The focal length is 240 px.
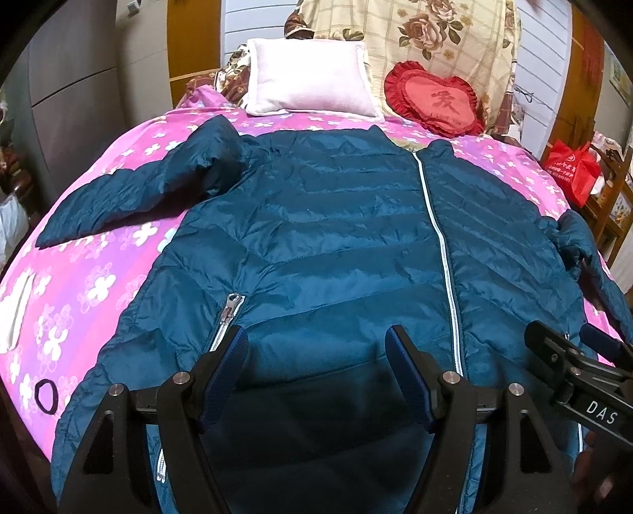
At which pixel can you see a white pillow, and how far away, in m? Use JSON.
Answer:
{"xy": [309, 82], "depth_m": 0.563}

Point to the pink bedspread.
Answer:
(79, 285)

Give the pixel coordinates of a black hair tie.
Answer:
(45,395)

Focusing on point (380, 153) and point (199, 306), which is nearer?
point (199, 306)

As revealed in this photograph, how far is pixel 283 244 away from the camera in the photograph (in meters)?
0.208

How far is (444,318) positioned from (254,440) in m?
0.158

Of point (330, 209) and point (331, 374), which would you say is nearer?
point (331, 374)

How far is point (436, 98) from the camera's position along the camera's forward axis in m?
0.697

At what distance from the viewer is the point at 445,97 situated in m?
0.694

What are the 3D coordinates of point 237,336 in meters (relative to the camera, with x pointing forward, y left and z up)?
(0.102, 0.036, -0.032)

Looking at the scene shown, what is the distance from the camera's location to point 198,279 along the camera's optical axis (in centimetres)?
17.9

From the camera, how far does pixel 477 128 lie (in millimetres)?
733

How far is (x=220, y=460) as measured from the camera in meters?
0.094

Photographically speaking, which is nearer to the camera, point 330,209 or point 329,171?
point 330,209

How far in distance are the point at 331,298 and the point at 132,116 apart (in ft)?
5.775

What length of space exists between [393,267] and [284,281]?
0.297 ft

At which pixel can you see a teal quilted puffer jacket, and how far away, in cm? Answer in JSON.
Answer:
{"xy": [336, 253], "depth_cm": 20.5}

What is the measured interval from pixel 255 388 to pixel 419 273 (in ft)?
0.517

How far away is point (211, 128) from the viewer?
0.259 m

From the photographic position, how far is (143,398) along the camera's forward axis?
0.060m

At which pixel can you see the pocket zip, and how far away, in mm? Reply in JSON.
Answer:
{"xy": [232, 310], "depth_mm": 167}

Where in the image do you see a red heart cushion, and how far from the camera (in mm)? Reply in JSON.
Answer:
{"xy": [435, 101], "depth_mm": 699}

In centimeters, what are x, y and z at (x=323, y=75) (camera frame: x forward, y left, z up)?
(56.7, -1.8, 57.0)
